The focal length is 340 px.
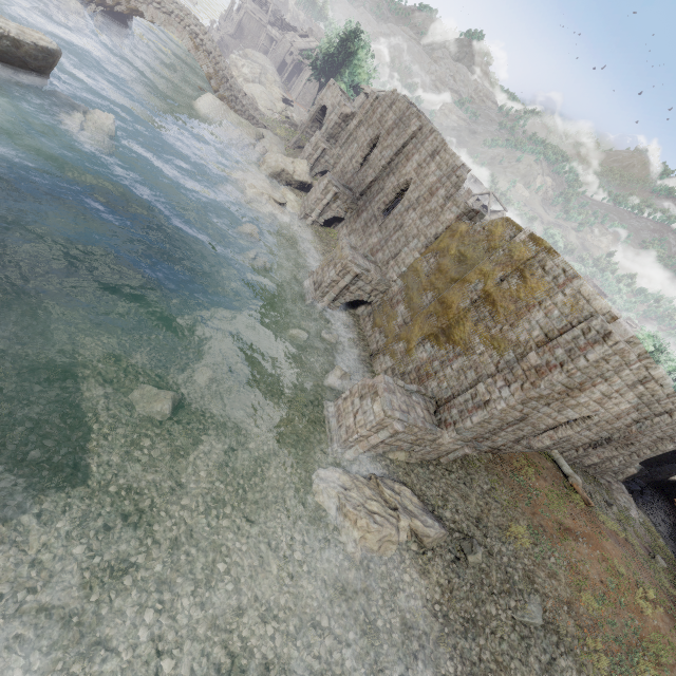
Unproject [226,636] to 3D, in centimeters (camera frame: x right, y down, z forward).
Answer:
(-258, 691, 783)

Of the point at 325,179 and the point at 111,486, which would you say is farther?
the point at 325,179

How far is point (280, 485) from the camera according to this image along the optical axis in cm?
1116

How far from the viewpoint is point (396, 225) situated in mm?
21391

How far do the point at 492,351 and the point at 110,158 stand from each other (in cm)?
2156

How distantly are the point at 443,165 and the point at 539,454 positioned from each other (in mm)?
16857

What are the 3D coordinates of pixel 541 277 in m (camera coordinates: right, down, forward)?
(7.89, -2.36, 13.12)

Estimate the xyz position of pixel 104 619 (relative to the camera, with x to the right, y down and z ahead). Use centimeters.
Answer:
(-477, 574, 689)

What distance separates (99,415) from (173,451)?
223cm

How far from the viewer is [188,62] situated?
3791 centimetres

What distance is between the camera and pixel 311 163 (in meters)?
31.7

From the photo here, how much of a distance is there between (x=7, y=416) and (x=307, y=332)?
36.8 feet

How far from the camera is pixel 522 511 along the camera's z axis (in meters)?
14.6

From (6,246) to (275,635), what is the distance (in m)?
14.3

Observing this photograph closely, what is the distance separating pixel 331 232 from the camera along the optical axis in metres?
26.8

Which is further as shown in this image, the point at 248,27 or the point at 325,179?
the point at 248,27

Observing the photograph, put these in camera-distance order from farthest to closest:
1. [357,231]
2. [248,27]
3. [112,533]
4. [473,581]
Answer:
1. [248,27]
2. [357,231]
3. [473,581]
4. [112,533]

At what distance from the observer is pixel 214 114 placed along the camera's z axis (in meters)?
31.2

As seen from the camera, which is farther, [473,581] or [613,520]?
[613,520]

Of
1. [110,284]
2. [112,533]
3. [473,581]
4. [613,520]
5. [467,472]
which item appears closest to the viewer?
[112,533]

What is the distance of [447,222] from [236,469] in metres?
15.1

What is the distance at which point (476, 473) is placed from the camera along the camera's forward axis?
15.3 metres

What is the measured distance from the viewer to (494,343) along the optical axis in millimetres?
13562
